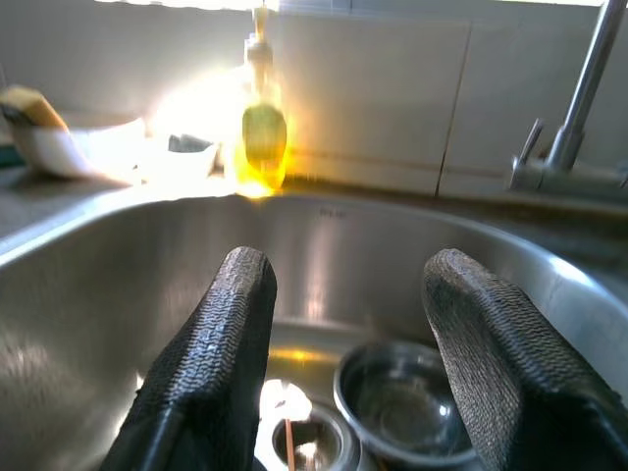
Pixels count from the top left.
Q1. the depth at the surface at column 319, row 125?
A1. Close to 49.0 centimeters.

Q2. The surface at column 124, row 351 — depth?
A2. Roughly 40.0 centimeters from the viewpoint.

Q3. the surface at column 140, row 260 or the surface at column 43, row 347 nearer to camera
A3. The closer one is the surface at column 43, row 347.

Q4. How far away from the viewer does the surface at column 257, row 210 sit?
A4. Maybe 46.1 centimeters.

Q5. Report the point-to-point distance between the surface at column 140, row 260 and the surface at column 339, row 453.
A5. I'd say 28.1 centimeters.

Q6. What depth does the camera see the surface at column 339, row 453 at?
A6. The surface at column 339, row 453 sits about 40.1 centimeters away.

